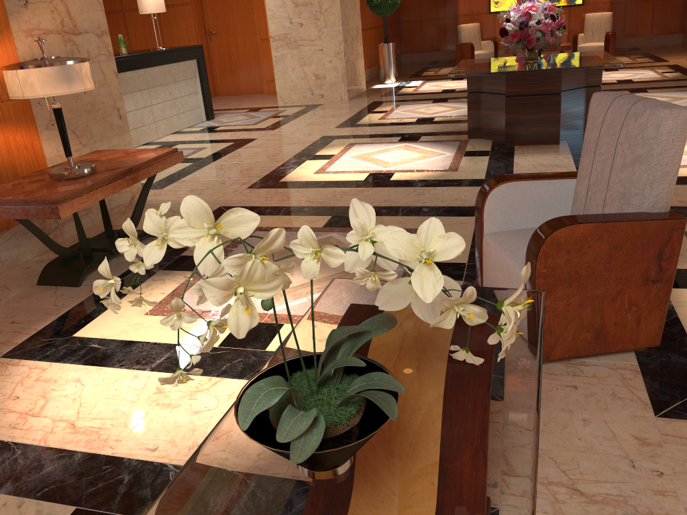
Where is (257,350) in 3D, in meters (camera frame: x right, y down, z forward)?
(-0.39, 0.52, 2.66)

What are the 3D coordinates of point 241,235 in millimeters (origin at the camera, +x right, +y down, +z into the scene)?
(-171, 2, 996)

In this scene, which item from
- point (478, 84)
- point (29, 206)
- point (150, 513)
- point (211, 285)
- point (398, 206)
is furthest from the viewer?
point (478, 84)

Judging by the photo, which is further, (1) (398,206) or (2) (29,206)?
(1) (398,206)

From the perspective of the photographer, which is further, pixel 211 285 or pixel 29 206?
pixel 29 206

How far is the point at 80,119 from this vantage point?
14.9ft

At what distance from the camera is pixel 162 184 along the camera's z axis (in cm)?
576

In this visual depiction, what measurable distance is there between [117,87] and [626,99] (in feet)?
13.2

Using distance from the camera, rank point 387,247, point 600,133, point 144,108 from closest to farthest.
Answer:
point 387,247
point 600,133
point 144,108

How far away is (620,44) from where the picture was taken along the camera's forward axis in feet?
49.1

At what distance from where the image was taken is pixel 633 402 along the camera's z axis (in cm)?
210

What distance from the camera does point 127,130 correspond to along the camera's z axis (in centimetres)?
507

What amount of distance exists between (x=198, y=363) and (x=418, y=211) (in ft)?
7.15

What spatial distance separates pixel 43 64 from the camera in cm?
317

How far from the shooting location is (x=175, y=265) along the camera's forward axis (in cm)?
372

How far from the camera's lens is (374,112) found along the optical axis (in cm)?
878

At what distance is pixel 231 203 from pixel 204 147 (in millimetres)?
2670

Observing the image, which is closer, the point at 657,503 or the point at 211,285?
the point at 211,285

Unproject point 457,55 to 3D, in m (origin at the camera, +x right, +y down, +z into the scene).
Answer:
(2.53, -3.98, 13.24)

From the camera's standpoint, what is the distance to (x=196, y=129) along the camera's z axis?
8717 mm

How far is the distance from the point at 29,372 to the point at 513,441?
2.26 m

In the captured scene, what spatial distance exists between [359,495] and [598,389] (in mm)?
1369

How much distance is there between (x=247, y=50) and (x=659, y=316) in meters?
11.1
